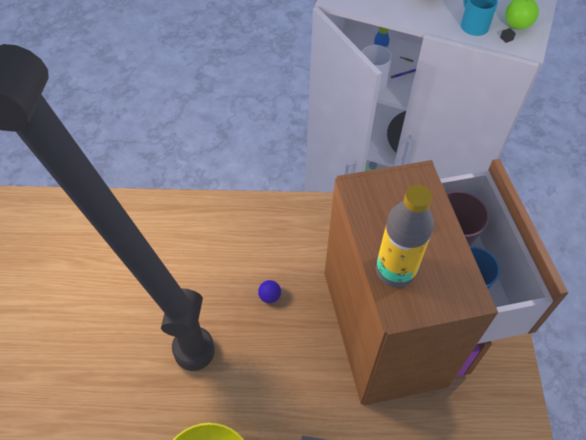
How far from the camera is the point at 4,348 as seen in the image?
109.7 centimetres

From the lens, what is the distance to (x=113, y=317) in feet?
3.714

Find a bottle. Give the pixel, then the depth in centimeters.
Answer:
[406, 237], 73.6 centimeters

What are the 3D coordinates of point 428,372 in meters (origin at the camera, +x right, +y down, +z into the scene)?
(0.213, 0.239, 0.975)

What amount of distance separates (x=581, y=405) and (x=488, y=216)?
1.239 m

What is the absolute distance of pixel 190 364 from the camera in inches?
41.41

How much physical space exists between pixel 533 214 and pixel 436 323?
1.645 metres

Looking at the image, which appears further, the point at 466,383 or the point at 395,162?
the point at 395,162

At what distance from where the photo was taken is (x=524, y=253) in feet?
2.985

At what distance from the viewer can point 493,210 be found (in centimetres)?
98.4

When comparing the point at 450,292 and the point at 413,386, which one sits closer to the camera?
the point at 450,292

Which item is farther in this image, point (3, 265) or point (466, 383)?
point (3, 265)

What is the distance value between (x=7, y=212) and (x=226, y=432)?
647mm

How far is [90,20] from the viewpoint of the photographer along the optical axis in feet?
9.370

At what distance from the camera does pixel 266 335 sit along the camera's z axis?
3.664ft

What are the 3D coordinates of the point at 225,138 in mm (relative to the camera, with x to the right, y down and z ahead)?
(-270, -325, 2475)

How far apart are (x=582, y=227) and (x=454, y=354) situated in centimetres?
157.0

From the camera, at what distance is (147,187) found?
2337 mm
